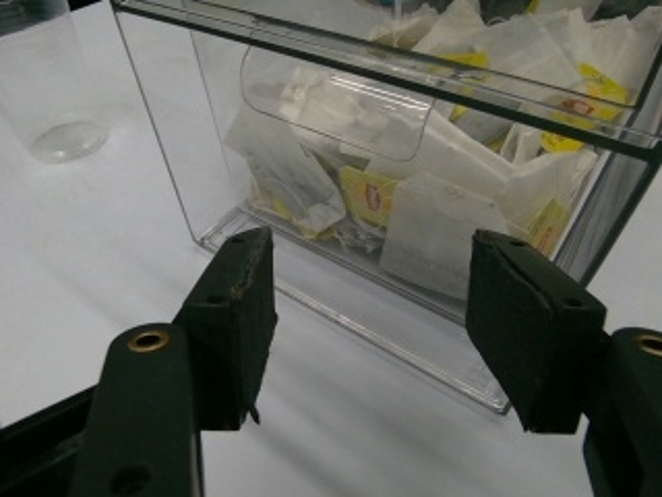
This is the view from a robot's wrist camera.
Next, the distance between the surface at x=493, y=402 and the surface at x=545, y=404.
9.9 centimetres

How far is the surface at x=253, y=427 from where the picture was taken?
16.0 centimetres

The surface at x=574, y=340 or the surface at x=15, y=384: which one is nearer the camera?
the surface at x=574, y=340

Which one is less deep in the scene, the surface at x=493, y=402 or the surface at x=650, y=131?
the surface at x=650, y=131

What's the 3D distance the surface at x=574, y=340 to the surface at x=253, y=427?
12.4 centimetres

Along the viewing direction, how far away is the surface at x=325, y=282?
20.2 centimetres

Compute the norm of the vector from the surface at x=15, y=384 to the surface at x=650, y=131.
21.6 centimetres

